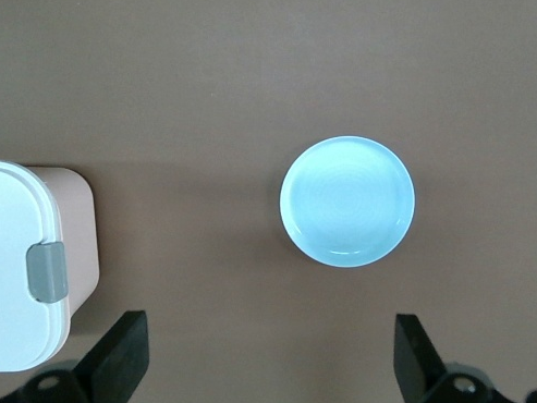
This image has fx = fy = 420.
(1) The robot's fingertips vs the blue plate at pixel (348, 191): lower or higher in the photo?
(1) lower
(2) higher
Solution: (1) lower
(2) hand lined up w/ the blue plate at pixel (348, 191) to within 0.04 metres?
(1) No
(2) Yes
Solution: (1) No
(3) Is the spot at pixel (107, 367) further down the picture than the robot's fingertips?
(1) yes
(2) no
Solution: (1) yes
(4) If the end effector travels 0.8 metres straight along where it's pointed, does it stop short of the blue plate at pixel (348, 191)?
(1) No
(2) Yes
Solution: (1) No
